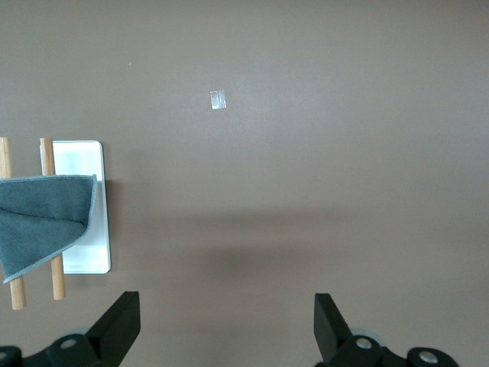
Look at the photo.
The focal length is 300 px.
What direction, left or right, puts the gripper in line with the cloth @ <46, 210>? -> Left
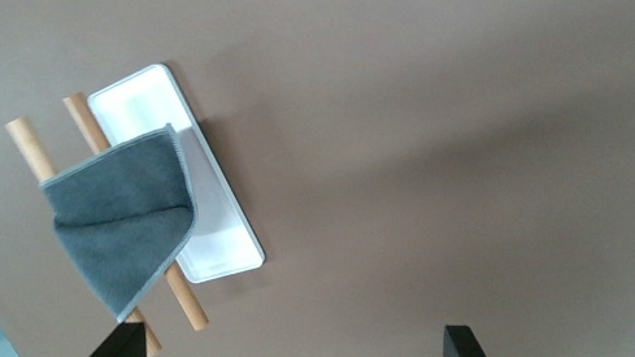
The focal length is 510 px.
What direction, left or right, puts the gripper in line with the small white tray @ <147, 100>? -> Left
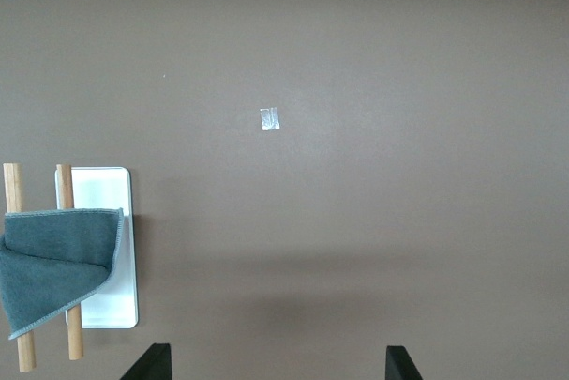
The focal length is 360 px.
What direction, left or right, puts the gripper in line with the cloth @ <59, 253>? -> Left
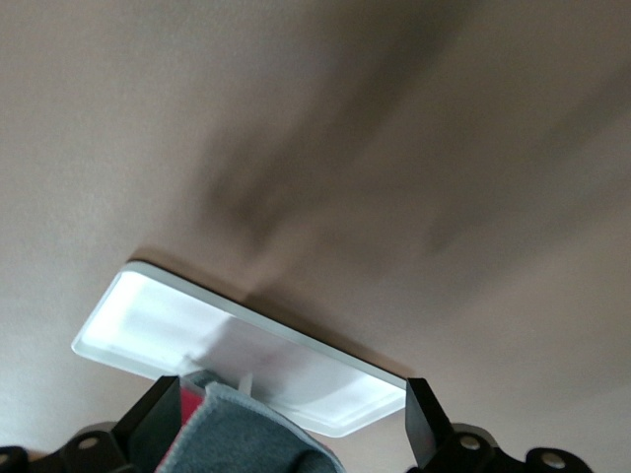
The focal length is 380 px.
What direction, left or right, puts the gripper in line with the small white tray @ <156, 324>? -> Left
